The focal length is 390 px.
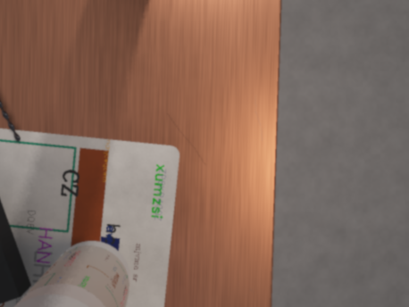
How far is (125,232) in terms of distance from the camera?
13.50 inches

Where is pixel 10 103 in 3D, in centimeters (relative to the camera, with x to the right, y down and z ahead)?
(-16.9, -4.3, 33.0)

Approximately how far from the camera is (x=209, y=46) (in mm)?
343

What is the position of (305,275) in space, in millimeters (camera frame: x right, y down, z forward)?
(292, 357, 1184)

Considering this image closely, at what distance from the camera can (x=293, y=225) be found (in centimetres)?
117.5

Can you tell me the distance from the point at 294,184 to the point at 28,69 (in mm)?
949

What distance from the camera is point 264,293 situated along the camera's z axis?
357 millimetres

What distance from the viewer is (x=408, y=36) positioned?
3.876 ft

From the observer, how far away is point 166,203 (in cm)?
34.5

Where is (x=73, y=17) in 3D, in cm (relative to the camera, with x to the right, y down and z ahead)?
(-11.3, -11.7, 33.2)

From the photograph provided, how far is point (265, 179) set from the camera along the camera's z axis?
35.3 centimetres

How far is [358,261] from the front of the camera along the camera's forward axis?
119.7 cm

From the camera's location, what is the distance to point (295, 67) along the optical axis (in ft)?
3.79
